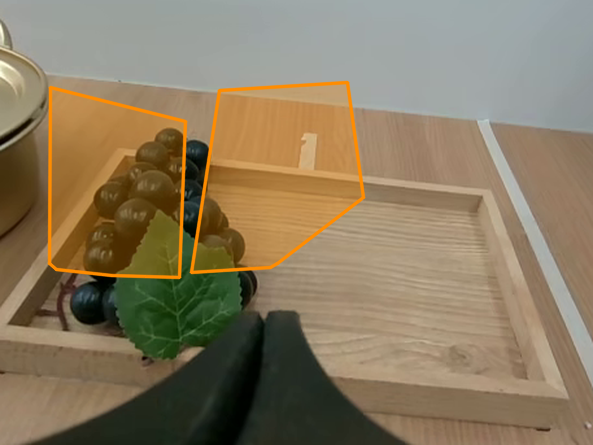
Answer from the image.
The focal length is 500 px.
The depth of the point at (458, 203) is thirty-four centimetres.
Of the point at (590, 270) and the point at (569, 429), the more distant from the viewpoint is the point at (590, 270).
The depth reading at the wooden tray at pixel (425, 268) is thirty centimetres.
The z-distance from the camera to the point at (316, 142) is forty-two centimetres.
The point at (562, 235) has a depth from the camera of thirty-five centimetres.
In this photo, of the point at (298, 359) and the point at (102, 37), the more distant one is the point at (102, 37).
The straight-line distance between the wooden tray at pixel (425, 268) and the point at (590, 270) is twelve centimetres.
